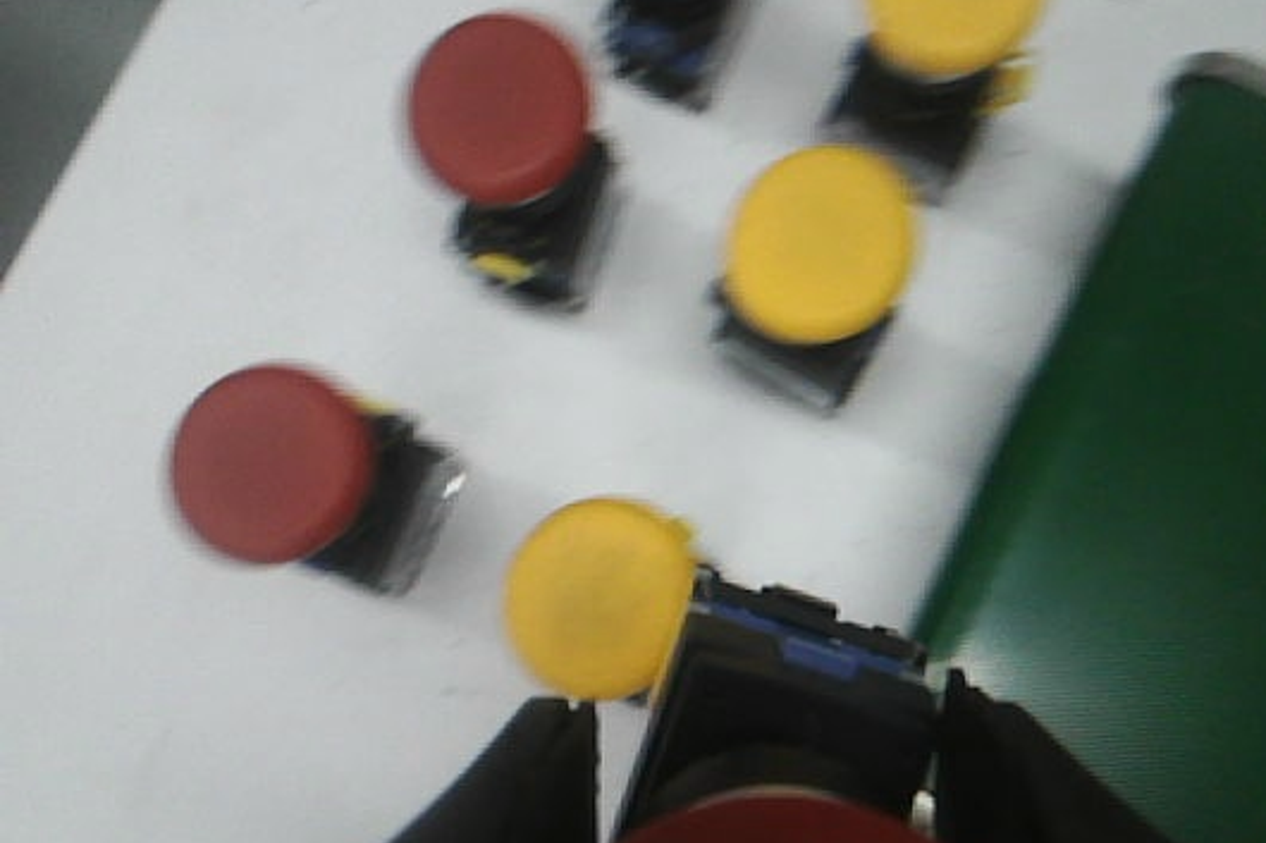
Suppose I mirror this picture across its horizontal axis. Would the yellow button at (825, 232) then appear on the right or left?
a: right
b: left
a
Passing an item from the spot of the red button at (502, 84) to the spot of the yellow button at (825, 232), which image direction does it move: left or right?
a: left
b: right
b
